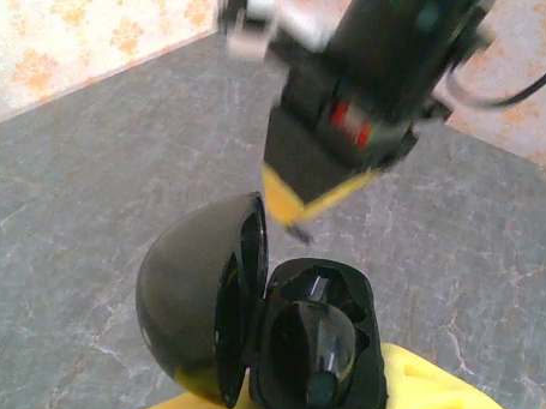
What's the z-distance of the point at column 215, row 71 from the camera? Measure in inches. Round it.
I'd say 27 in.
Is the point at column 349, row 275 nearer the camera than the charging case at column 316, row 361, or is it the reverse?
The closer one is the charging case at column 316, row 361.
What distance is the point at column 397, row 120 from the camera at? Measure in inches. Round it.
It's about 8 in away.
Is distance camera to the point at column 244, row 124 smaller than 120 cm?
yes
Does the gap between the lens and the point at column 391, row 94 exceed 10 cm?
yes
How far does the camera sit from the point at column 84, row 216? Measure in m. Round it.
The point at column 84, row 216 sits about 0.46 m away.
